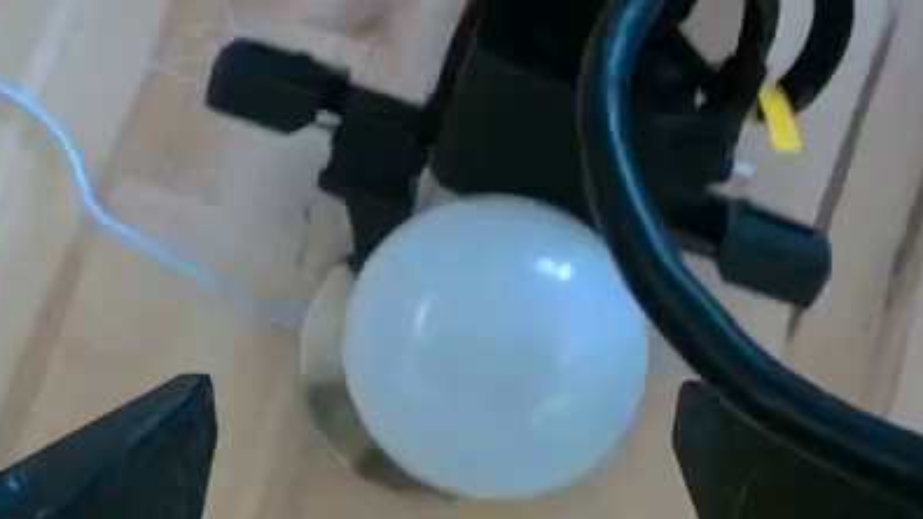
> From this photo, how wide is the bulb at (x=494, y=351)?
6.2 centimeters.
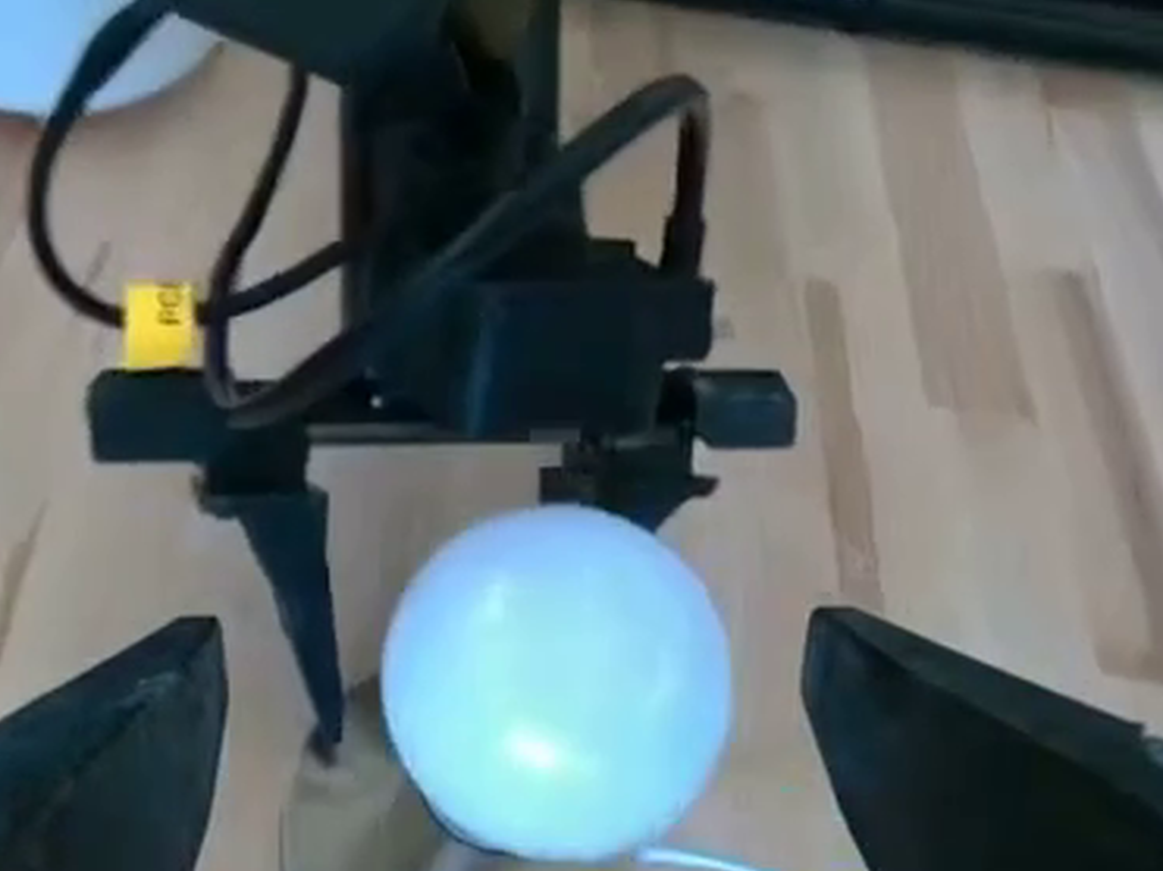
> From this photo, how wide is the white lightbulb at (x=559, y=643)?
5.3 centimeters.
